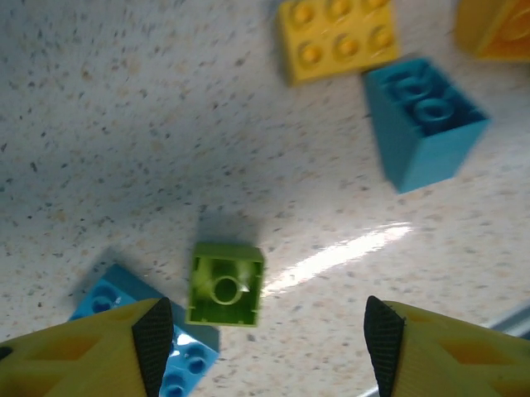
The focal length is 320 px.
Checking alignment with the flat blue lego at column 180, row 358: does the arm go left or right?
Answer:
left
Is the gripper pointing at the lime green lego at column 224, row 285 tightly enough, meaning within 0.6 inches?
Answer:
no
would 0.74 inches of forward travel leave the gripper short of the lime green lego at column 224, row 285
Answer:
yes
How much should the hand move in the plane at right angles to the fingers to point right at the orange lego at column 337, row 37?
Answer:
right by 1.1 inches; up by 2.8 inches
